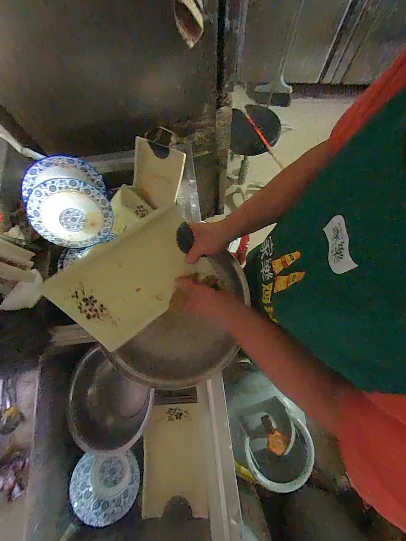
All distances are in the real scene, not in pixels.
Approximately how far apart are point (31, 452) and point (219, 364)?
1.738ft

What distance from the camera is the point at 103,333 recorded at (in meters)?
0.438

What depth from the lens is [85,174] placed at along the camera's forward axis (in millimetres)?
692

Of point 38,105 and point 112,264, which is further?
point 38,105

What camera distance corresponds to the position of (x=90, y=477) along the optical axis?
0.644 m

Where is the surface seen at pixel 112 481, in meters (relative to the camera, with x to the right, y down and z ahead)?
(-0.277, 0.644, 0.653)

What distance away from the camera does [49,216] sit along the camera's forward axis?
0.672m

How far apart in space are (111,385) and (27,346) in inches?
10.46

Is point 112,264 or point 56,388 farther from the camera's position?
point 56,388

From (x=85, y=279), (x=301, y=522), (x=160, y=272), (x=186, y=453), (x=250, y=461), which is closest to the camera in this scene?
(x=85, y=279)

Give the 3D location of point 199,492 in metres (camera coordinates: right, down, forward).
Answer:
(-0.009, 0.634, 0.611)

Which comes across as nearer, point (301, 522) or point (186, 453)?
point (186, 453)

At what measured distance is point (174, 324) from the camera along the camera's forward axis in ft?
1.779

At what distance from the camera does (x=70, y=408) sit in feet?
2.043

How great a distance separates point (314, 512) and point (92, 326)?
115.8 centimetres

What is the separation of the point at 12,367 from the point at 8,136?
760mm

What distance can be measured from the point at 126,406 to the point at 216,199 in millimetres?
1099

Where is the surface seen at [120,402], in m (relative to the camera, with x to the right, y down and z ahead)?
(-0.260, 0.414, 0.672)

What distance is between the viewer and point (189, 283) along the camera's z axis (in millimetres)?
461

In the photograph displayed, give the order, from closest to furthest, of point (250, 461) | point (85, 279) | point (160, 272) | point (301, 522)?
point (85, 279) → point (160, 272) → point (250, 461) → point (301, 522)

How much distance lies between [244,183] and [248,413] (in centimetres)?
140.9

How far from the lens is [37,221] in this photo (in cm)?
63.1

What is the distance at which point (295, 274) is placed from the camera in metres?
0.306
